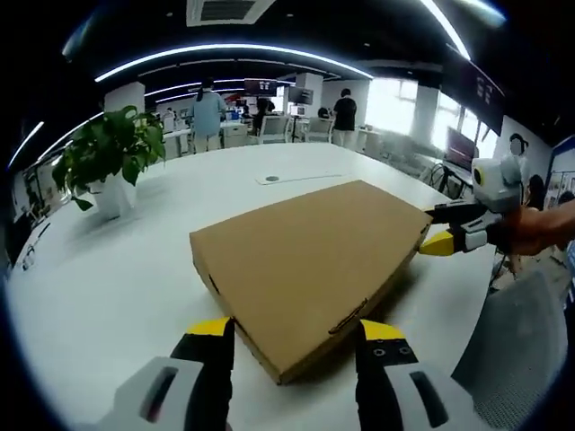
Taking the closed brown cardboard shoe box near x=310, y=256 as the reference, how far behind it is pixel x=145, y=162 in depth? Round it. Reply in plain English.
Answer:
The distance from the camera to pixel x=145, y=162 exceeds that to the closed brown cardboard shoe box near x=310, y=256 by 20 centimetres.
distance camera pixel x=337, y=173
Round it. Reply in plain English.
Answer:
The depth of pixel x=337, y=173 is 63 centimetres.
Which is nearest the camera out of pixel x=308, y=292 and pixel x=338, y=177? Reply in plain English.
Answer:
Checking pixel x=308, y=292 against pixel x=338, y=177, the one with less depth is pixel x=308, y=292.
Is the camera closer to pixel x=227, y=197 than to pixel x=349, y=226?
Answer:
No.
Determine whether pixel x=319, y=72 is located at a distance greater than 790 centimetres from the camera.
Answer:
No.
